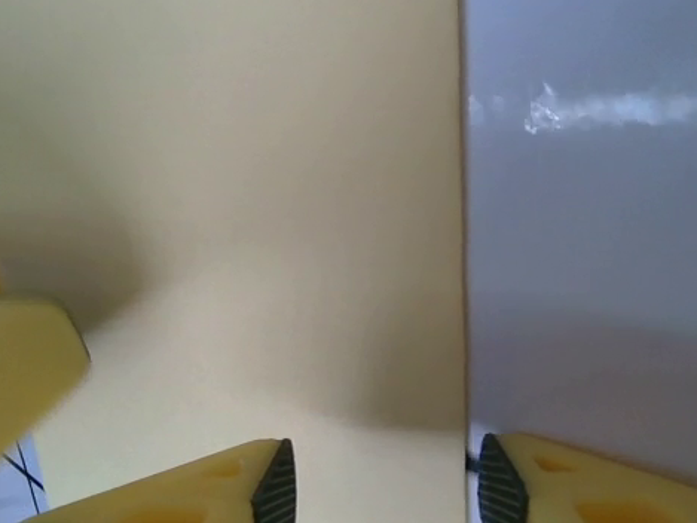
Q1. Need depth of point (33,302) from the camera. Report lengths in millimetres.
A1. 100 millimetres.

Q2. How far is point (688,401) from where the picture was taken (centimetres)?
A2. 7 centimetres.

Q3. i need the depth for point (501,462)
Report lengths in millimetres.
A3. 81 millimetres.

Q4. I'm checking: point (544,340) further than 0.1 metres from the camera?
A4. No.

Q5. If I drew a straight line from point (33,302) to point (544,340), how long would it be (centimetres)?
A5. 8 centimetres.

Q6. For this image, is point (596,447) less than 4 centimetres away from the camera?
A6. No.

